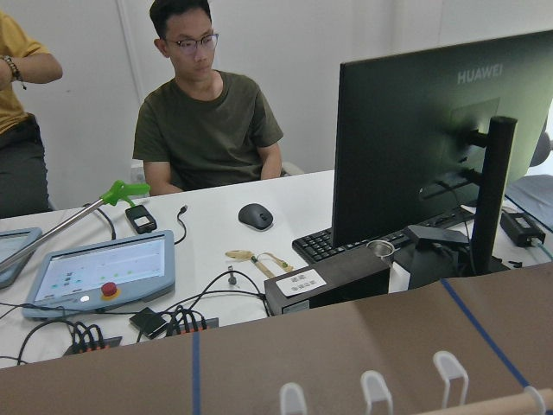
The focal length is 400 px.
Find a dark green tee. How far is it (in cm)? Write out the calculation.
Pixel: (210, 140)
Endpoints: (135, 142), (275, 120)
Span in pixels = sqrt((275 - 135)**2 + (142 - 120)**2) = 142 px
Real span ~ 50.0 cm
Depth = focal length * real span / span in pixels = 400 * 50.0 / 142 = 140.8 cm
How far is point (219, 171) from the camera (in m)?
1.436
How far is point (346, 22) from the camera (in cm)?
229.1
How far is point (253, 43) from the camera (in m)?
2.238
